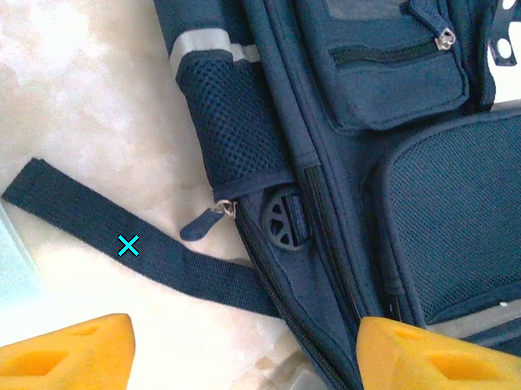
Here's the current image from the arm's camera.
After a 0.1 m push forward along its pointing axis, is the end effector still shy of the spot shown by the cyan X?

No.

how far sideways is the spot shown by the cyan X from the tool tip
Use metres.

Probably 0.060 m left.

